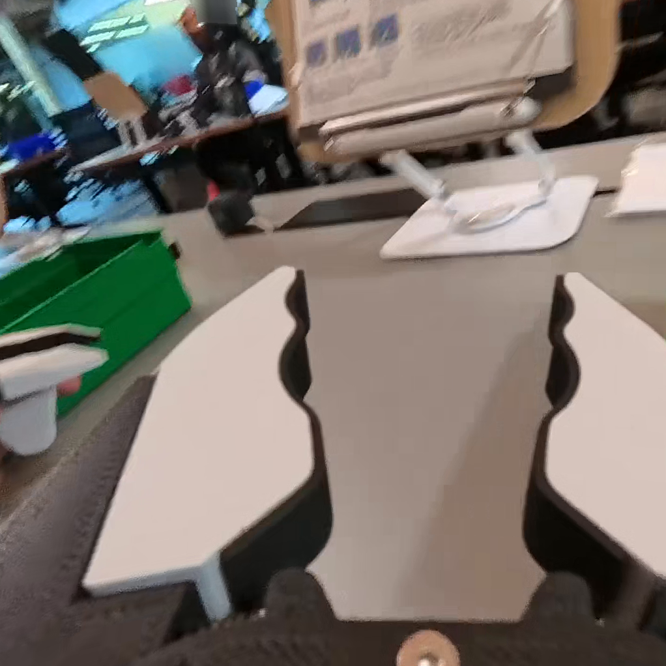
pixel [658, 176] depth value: 50.3 centimetres
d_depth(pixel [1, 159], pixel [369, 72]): 414.6 centimetres
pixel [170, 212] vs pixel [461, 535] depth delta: 338.4 centimetres
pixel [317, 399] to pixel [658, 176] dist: 42.8 centimetres
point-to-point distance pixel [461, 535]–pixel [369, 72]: 41.0 centimetres
